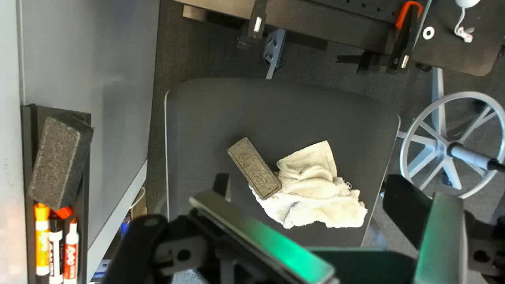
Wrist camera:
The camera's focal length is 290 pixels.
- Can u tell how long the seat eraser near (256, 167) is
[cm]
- 13.3 centimetres
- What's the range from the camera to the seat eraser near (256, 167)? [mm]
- 592 millimetres
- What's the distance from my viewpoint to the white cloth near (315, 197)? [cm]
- 62.5 centimetres
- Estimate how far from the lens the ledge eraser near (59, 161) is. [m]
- 0.377 metres
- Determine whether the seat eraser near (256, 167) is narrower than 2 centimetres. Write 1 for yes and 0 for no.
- 0
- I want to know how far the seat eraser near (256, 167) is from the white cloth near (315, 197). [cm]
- 14.9 centimetres
